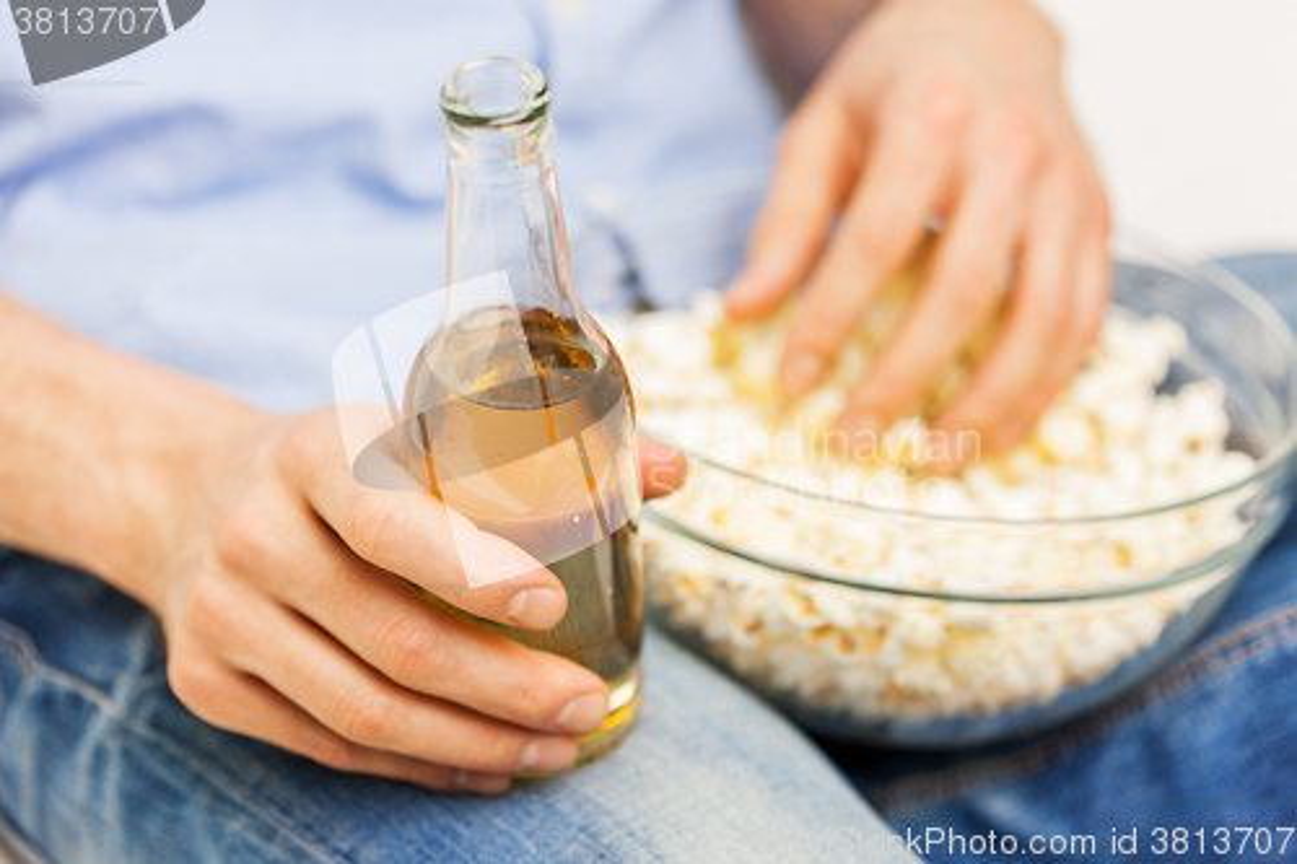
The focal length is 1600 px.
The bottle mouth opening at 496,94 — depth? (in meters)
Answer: around 0.397 meters
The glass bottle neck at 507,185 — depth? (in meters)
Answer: around 0.407 meters
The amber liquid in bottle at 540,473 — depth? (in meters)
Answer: around 0.421 meters
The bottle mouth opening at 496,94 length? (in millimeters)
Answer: around 26 millimeters
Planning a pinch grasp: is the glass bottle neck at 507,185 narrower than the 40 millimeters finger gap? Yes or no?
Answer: yes
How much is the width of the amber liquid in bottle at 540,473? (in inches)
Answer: around 2.1 inches
